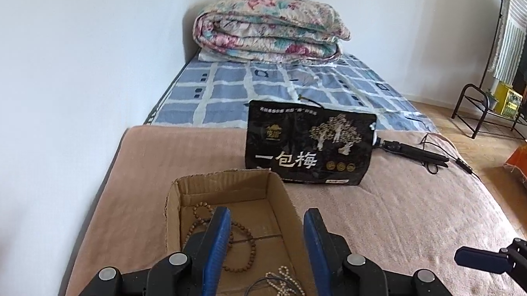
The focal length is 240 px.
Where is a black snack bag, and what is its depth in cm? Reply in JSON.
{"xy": [309, 148], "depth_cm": 42.8}
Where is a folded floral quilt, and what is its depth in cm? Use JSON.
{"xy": [268, 28], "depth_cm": 99.8}
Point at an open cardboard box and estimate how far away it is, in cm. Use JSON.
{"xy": [289, 204], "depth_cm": 34.1}
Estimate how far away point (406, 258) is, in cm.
32.7
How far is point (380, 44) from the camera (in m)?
1.51
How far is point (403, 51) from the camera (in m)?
1.54
